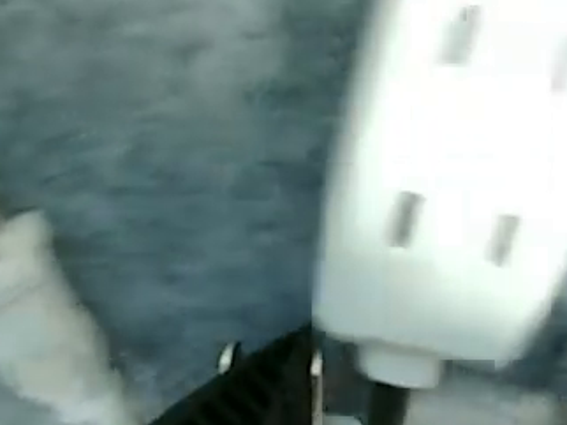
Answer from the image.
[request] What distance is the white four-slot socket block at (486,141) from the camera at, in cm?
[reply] 10.4 centimeters.
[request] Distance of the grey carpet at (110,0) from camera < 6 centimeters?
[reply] Nope.
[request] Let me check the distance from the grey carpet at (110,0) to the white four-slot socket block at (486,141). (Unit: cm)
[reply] 6.3 centimeters.
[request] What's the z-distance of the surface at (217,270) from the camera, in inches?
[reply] 5.1 inches.
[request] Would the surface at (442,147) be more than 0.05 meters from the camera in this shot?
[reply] Yep.
